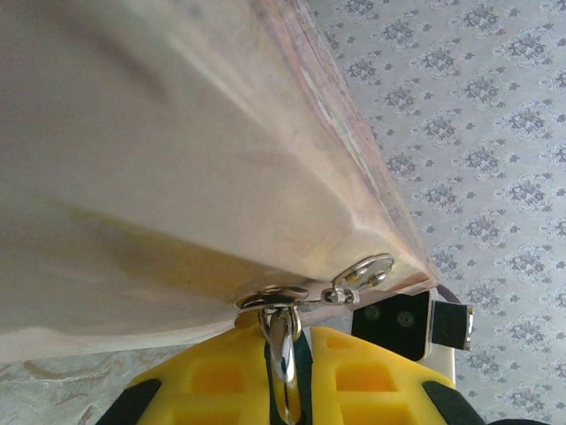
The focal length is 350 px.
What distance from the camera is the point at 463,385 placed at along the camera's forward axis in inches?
23.92

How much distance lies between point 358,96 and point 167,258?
63.4 centimetres

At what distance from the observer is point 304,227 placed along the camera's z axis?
6.0cm

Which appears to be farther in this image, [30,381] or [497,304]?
[497,304]

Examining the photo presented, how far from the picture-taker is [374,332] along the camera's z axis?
7.54 inches

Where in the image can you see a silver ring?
(270, 297)

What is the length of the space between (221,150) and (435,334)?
0.588 ft

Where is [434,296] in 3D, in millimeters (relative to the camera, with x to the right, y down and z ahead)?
(79, 44, 185)

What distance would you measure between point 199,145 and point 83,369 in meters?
0.192

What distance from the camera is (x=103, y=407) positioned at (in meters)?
0.194

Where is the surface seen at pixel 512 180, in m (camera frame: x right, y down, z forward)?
(0.371, -0.054, 0.567)

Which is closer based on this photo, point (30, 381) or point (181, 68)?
point (181, 68)

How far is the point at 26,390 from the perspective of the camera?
15.5 centimetres

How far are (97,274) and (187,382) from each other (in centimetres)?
2.6

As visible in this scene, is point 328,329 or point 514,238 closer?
point 328,329

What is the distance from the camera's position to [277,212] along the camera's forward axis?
0.056 m

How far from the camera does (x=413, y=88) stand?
0.606 metres

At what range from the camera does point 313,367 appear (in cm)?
6.7
